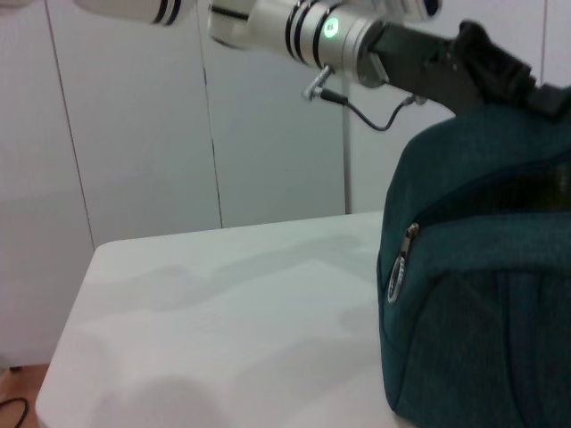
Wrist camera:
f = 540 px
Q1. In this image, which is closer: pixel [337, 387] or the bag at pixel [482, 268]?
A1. The bag at pixel [482, 268]

